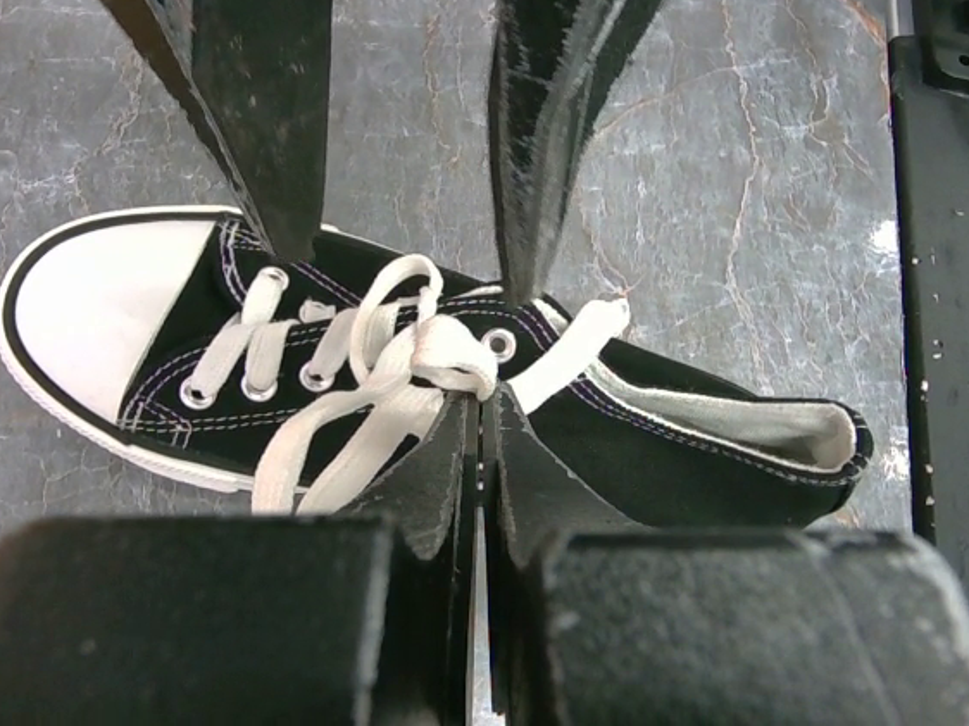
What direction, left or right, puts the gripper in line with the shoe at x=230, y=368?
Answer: Pretty sure it's left.
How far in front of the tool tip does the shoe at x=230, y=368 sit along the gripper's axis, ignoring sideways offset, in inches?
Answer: 1.0 in forward.
